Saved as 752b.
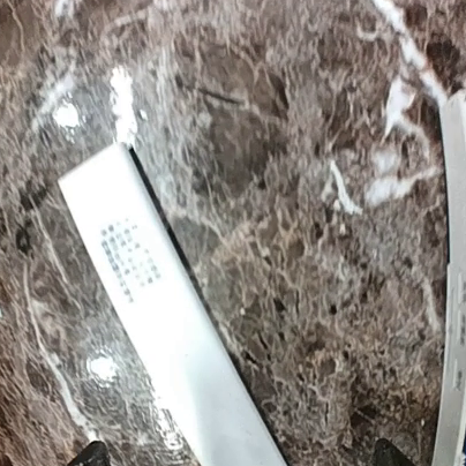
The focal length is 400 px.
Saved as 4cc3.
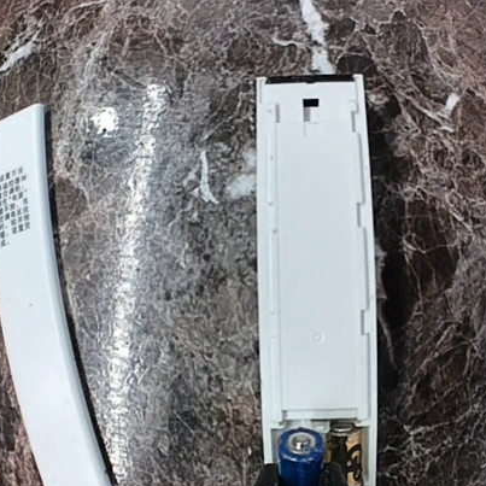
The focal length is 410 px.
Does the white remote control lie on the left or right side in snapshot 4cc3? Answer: right
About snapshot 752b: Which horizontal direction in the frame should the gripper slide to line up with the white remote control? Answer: left
